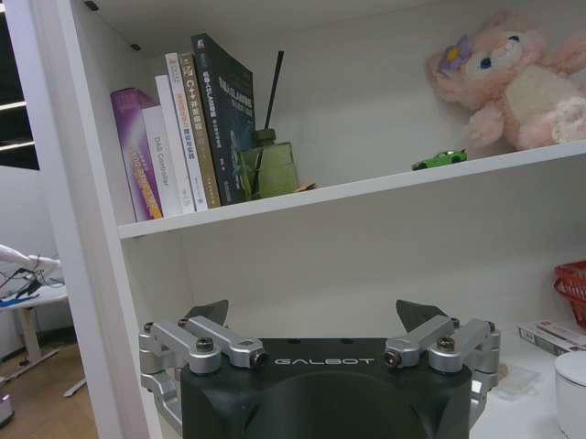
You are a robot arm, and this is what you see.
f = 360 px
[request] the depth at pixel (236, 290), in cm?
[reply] 73.8
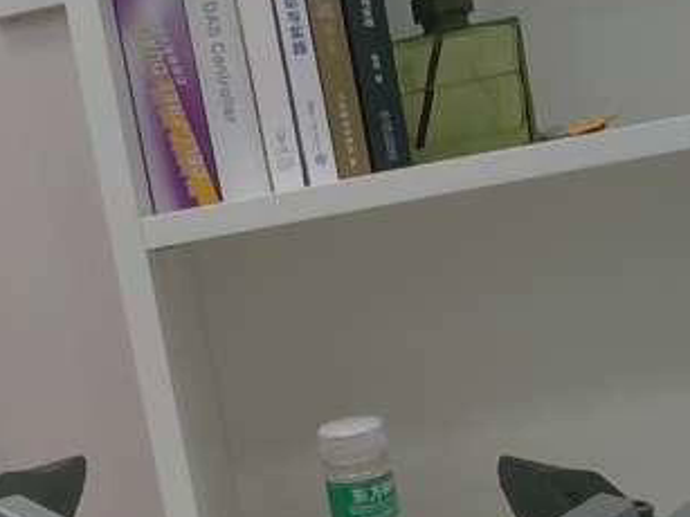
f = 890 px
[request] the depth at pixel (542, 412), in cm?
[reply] 74.7
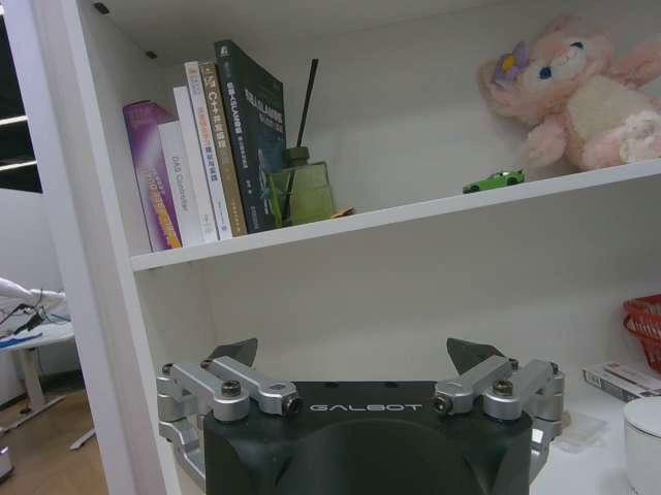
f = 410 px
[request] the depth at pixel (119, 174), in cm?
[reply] 50.5
